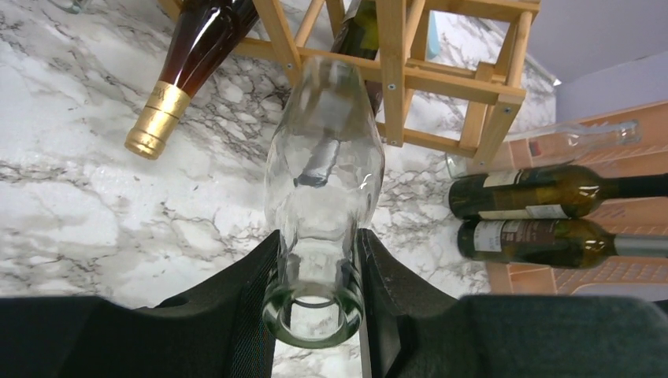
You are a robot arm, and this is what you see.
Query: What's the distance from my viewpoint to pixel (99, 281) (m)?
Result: ~0.30 meters
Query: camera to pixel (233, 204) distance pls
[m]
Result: ~0.38 meters
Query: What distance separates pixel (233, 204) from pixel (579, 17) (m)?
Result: ~0.79 meters
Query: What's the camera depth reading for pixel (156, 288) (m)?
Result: ~0.33 meters
